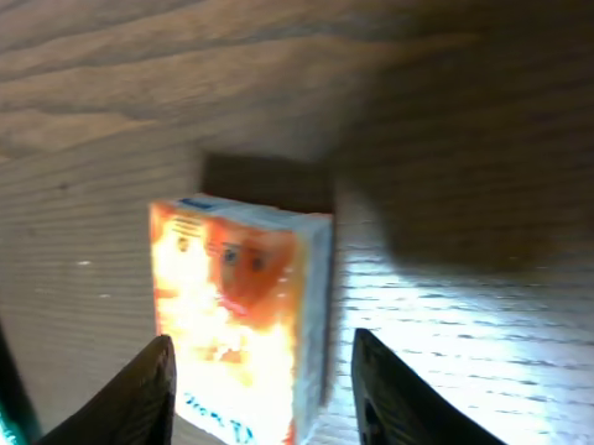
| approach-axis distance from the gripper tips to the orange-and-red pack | 1.9 cm. |
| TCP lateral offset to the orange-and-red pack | 0.4 cm to the left. |
